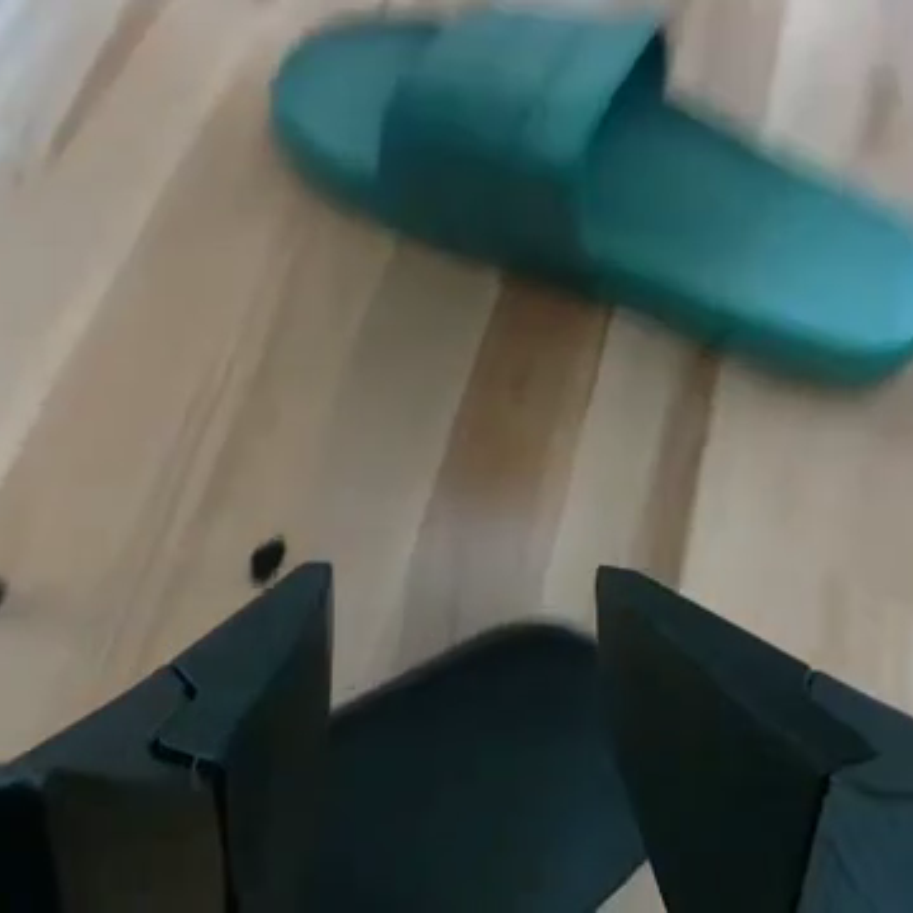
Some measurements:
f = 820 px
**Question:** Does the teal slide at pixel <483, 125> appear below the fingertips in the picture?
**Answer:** No.

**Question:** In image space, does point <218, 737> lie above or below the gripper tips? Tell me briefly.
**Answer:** In the frame, point <218, 737> is below the gripper tips.

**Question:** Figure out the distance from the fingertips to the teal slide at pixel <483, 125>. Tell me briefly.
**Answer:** 8.8 inches.

